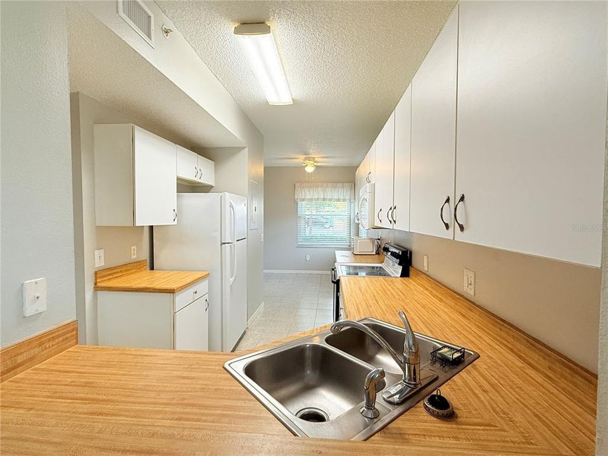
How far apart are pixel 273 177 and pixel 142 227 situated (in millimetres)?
4326

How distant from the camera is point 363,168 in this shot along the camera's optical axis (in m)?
4.06

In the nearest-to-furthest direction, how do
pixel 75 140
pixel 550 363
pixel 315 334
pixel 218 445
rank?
pixel 218 445, pixel 550 363, pixel 315 334, pixel 75 140

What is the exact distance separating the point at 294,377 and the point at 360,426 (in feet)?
1.65

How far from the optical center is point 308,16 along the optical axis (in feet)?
5.20

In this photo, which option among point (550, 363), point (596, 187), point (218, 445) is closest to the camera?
point (596, 187)

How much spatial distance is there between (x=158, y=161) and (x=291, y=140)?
7.72 feet

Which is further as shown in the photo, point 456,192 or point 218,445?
point 456,192

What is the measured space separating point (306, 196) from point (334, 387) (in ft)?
18.7

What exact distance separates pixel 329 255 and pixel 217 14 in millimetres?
5576

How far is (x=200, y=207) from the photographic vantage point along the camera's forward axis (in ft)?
9.07

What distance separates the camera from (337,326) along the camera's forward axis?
1.06 meters

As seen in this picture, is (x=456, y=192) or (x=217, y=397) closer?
(x=217, y=397)

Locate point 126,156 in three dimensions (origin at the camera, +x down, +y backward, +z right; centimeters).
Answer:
(-53, -207, -131)

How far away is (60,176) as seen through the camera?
3.00 ft

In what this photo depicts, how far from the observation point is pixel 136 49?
1.39 metres

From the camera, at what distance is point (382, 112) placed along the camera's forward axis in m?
3.11

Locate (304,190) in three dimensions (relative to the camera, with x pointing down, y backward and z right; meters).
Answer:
(-0.88, -6.64, 0.02)

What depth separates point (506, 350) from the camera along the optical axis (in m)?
1.08

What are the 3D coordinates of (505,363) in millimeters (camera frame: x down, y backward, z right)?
(478, -992, 711)

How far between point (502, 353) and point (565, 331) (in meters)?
0.22

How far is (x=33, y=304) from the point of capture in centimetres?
82

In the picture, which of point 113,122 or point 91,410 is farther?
point 113,122
